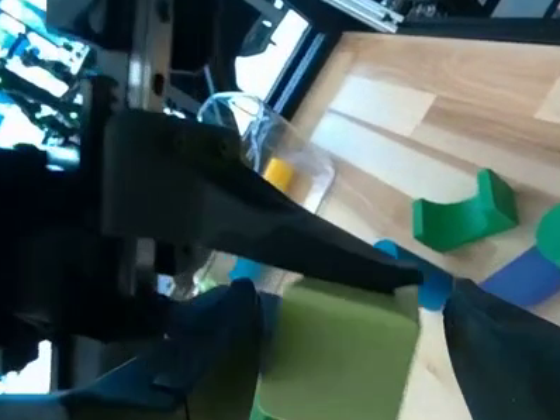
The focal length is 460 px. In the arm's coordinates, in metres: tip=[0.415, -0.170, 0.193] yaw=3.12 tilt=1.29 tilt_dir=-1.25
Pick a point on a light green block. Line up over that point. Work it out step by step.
Light green block: at (331, 388)
Spot straight below the gripper: (351, 304)
Error right in the picture ≈ -0.006 m
Error up in the picture ≈ -0.020 m
Picture right, in the arm's axes = (cos(yaw), sin(yaw)) = (cos(3.12), sin(3.12)) = (-1.000, 0.022)
Picture up, in the arm's axes = (-sin(yaw), cos(yaw)) = (-0.022, -1.000)
Move = error right × picture right + error up × picture up = -0.006 × (-1.000, 0.022) + (-0.020) × (-0.022, -1.000) = (0.006, 0.020) m
Goal = tip + move = (0.415, -0.170) + (0.006, 0.020) = (0.421, -0.150) m
Length of the move = √(0.006² + 0.020²) = 0.021 m
Lined up already (within 0.02 m)? 0.021 ≥ 0.02, so no
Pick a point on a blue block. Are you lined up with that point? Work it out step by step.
Blue block: at (532, 278)
Spot straight below the gripper: (351, 304)
Error right in the picture ≈ -0.009 m (measured in the arm's xy plane; from this camera angle, the point appears right of the landing spot)
Error up in the picture ≈ 0.090 m
Picture right, in the arm's axes = (cos(yaw), sin(yaw)) = (cos(3.12), sin(3.12)) = (-1.000, 0.022)
Picture up, in the arm's axes = (-sin(yaw), cos(yaw)) = (-0.022, -1.000)
Move = error right × picture right + error up × picture up = -0.009 × (-1.000, 0.022) + 0.090 × (-0.022, -1.000) = (0.007, -0.090) m
Goal = tip + move = (0.415, -0.170) + (0.007, -0.090) = (0.422, -0.260) m
Length of the move = √(0.007² + (-0.090)²) = 0.090 m
Lined up (within 0.02 m)? 0.090 ≥ 0.02, so no
